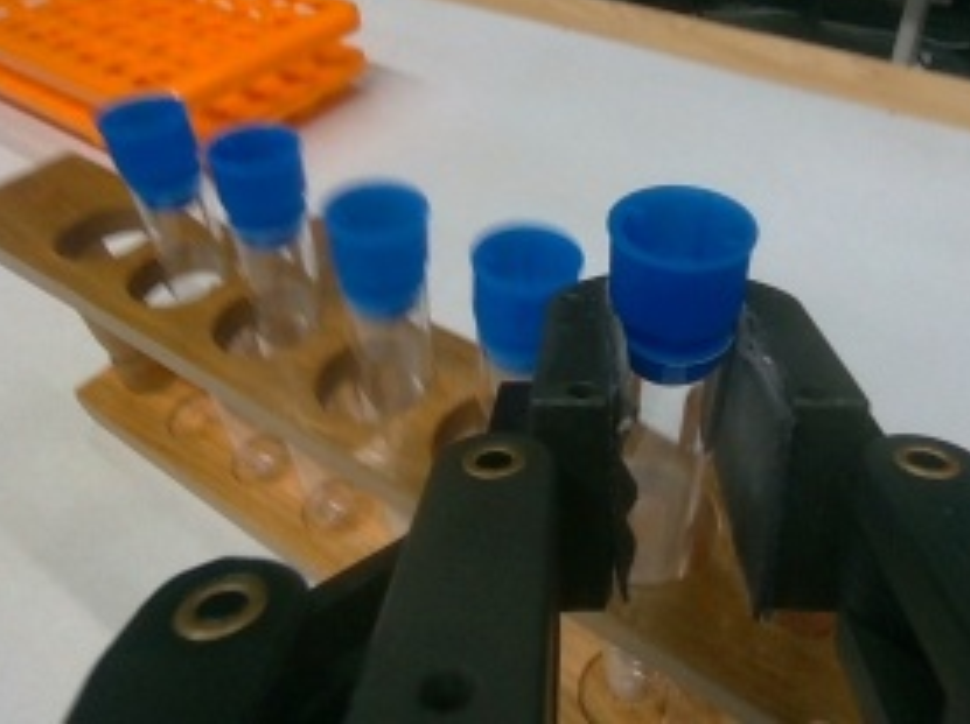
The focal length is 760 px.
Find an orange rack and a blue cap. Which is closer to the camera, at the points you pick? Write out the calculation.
Orange rack: at (89, 19), depth ≈ 38.1 cm
Blue cap: at (376, 208), depth ≈ 12.3 cm
Compare the depths: 12.3 < 38.1
Closer: blue cap
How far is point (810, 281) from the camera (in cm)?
29.3
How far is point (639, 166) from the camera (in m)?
0.35
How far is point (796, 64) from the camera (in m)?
0.47
